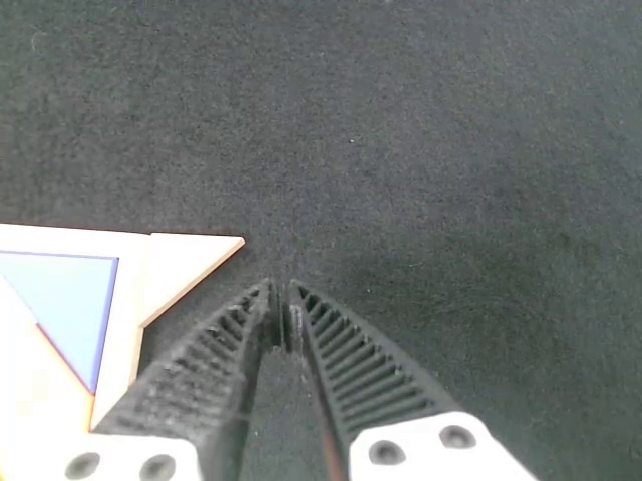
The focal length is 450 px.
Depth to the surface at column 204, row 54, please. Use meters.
The depth is 0.209m.
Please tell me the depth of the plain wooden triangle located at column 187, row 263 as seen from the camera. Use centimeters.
About 17.4cm from the camera.
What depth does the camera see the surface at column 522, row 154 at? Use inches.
Roughly 8.1in.
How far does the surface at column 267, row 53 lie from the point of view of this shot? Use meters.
Maybe 0.212m.
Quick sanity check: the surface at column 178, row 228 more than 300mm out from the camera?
No
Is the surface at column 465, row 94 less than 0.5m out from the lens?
Yes
